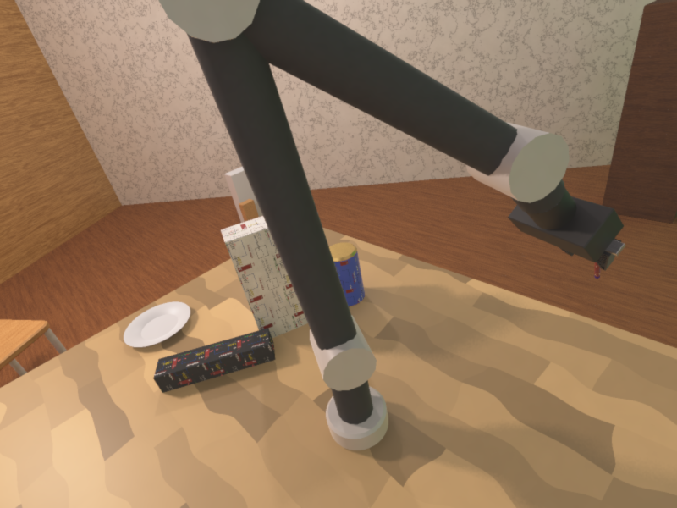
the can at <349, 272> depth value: 73 cm.
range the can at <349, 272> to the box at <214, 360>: 29 cm.
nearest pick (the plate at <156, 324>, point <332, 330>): Point <332, 330>.
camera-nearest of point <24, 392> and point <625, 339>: Point <625, 339>.
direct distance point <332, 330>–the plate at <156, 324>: 58 cm.
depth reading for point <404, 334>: 69 cm.
